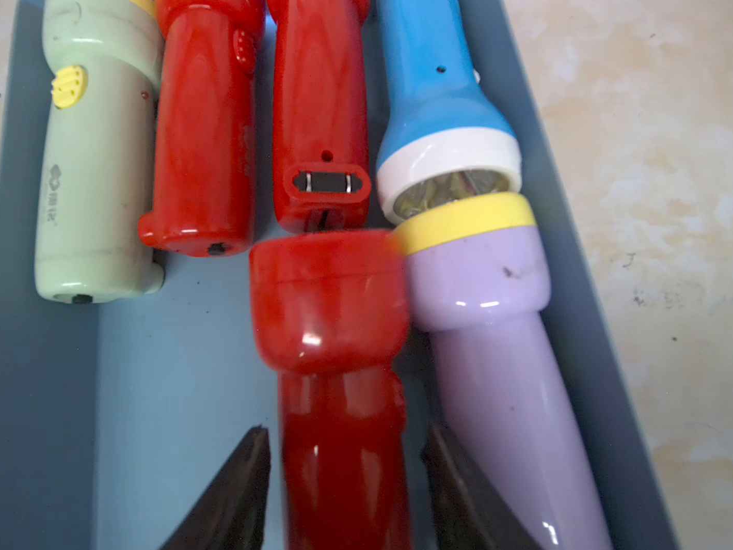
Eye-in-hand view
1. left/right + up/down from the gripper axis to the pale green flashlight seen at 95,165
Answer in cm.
Left by 9.4 centimeters; up by 5.6 centimeters.
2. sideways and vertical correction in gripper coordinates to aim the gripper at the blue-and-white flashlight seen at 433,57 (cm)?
Right by 2.8 centimeters; up by 8.9 centimeters.
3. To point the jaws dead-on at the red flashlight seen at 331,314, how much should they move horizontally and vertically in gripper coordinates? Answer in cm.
Left by 0.5 centimeters; up by 3.5 centimeters.
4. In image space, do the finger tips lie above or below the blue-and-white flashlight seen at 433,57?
Below.
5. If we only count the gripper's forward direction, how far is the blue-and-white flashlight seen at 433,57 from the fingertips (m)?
0.072 meters.
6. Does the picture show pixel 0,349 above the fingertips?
Yes.
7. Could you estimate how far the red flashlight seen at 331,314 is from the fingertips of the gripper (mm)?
37 millimeters.
